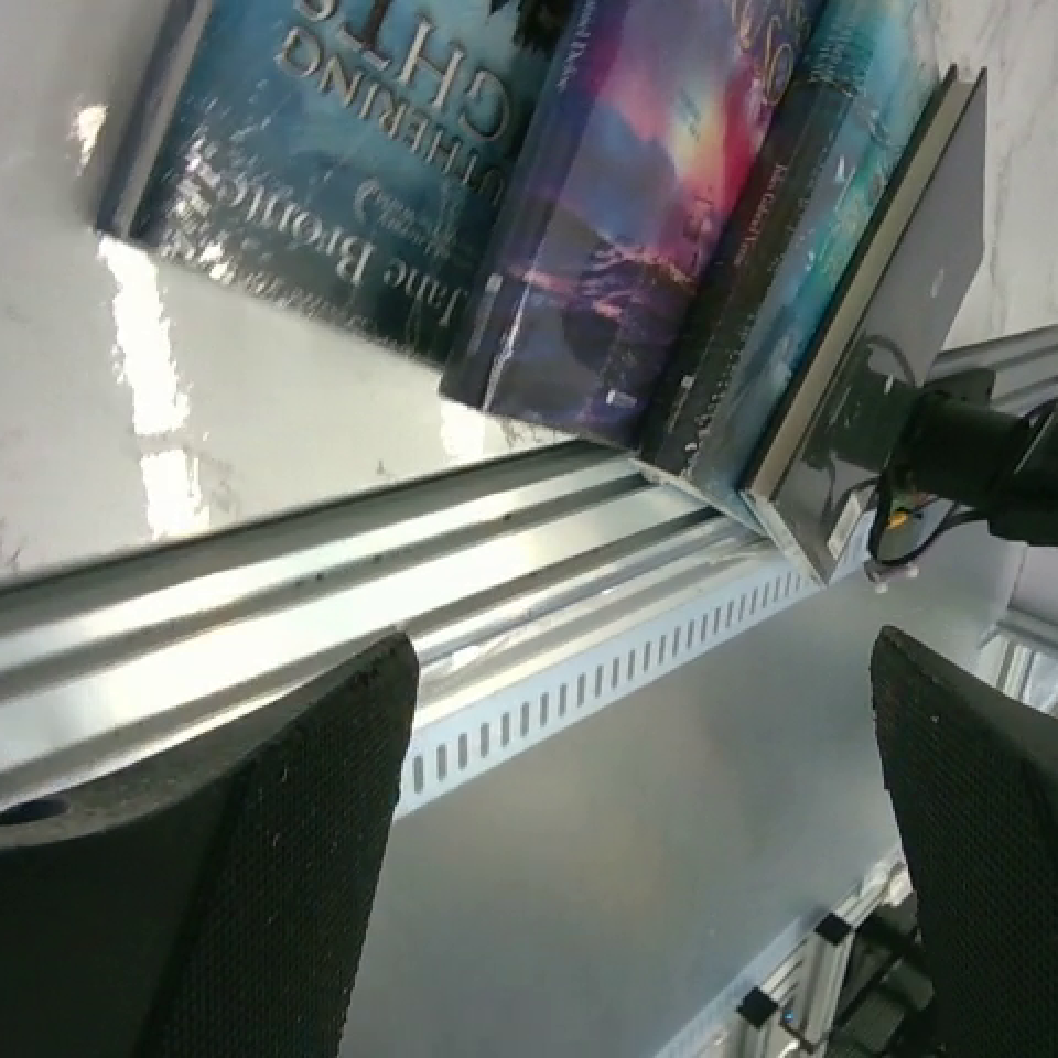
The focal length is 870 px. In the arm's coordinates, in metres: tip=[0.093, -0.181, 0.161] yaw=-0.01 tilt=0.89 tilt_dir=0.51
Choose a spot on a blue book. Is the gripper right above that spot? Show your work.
Blue book: pixel (867, 76)
Where the gripper would land: (239, 422)
Error right in the image ~ 0.228 m
Error up in the image ~ 0.087 m
Image right, in the arm's axes = (cos(yaw), sin(yaw)) = (cos(-0.01), sin(-0.01)) = (1.000, -0.010)
Image up, in the arm's axes = (-sin(yaw), cos(yaw)) = (0.010, 1.000)
Move = error right * image right + error up * image up = 0.228 * (1.000, -0.010) + 0.087 * (0.010, 1.000) = (0.229, 0.085) m
Goal = tip + move = (0.093, -0.181) + (0.229, 0.085) = (0.322, -0.096) m
Distance to move = sqrt(0.229**2 + 0.085**2) = 0.244 m
Lined up (within 0.02 m)? 0.244 >= 0.02, so no
